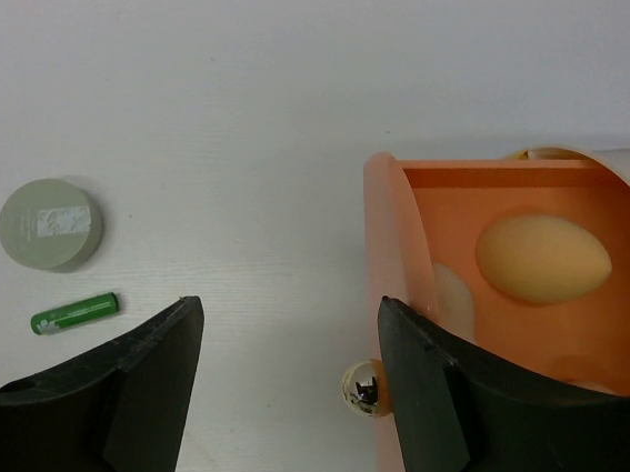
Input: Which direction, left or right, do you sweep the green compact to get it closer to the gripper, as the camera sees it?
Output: right
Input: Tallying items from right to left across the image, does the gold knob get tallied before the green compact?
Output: yes
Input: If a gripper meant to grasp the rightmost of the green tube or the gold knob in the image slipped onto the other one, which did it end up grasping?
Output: the green tube
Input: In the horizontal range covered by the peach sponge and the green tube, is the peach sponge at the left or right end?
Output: right
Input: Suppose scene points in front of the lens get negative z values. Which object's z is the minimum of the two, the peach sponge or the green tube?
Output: the green tube
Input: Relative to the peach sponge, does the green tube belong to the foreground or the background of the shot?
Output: the background
